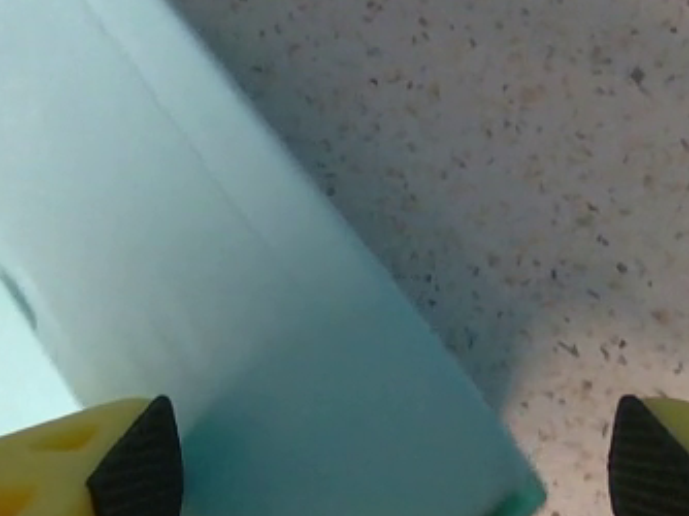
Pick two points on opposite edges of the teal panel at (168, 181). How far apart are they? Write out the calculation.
Real span ~ 4.0 cm
Endpoints: (10, 283), (262, 122)
Span in pixels = sqrt((262 - 10)**2 + (283 - 122)**2) = 299 px
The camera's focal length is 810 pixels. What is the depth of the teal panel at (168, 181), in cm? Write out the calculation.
Depth = focal length * real span / span in pixels = 810 * 4.0 / 299 = 10.8 cm
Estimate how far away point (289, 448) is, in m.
0.10
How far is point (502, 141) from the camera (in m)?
0.20
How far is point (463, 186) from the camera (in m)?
0.20
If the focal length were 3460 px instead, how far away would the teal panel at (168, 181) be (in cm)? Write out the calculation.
Depth = focal length * real span / span in pixels = 3460 * 4.0 / 299 = 46.3 cm
